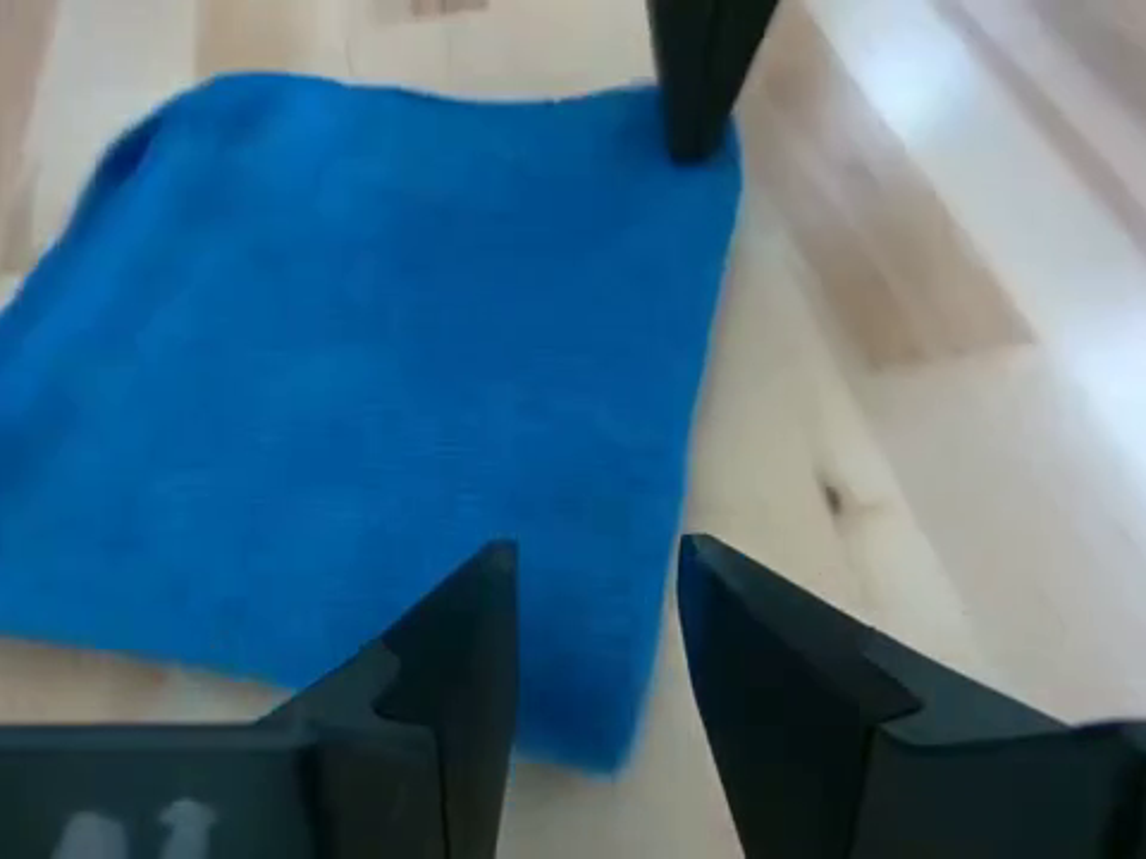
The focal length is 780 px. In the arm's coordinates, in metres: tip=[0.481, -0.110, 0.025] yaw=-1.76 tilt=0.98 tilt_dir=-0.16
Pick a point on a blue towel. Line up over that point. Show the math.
Blue towel: pixel (333, 368)
Spot straight below the gripper: (591, 615)
Gap right in the image ≈ -0.046 m
Gap up in the image ≈ 0.047 m
Image right, in the arm's axes = (cos(yaw), sin(yaw)) = (cos(-1.76), sin(-1.76)) = (-0.188, -0.982)
Image up, in the arm's axes = (-sin(yaw), cos(yaw)) = (0.982, -0.188)
Move = gap right * image right + gap up * image up = -0.046 * (-0.188, -0.982) + 0.047 * (0.982, -0.188) = (0.055, 0.036) m
Goal = tip + move = (0.481, -0.110) + (0.055, 0.036) = (0.536, -0.074) m
Length of the move = sqrt(0.055^2 + 0.036^2) = 0.066 m
Lined up before moving (within 0.02 m)? 0.066 >= 0.02, so no
